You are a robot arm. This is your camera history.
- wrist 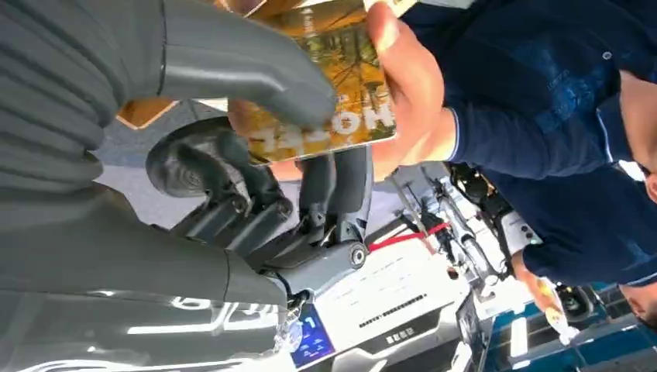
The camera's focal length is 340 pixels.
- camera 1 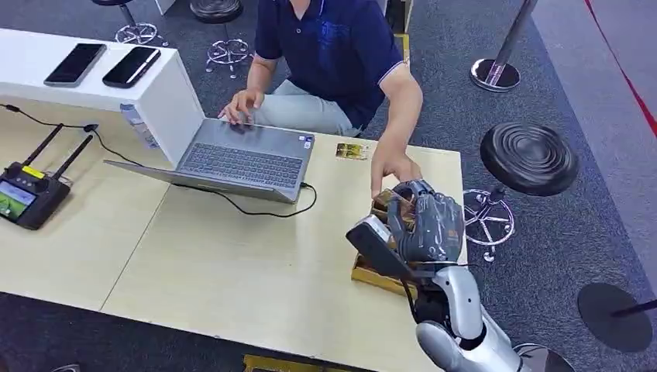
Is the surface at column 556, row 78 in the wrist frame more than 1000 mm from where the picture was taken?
No.
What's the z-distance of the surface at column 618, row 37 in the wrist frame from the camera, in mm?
566 mm.
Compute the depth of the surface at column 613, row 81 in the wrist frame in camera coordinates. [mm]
561 mm.
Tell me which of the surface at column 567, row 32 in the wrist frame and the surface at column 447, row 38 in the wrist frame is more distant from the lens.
The surface at column 447, row 38 in the wrist frame.
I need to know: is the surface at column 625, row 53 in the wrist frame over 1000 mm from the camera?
No.
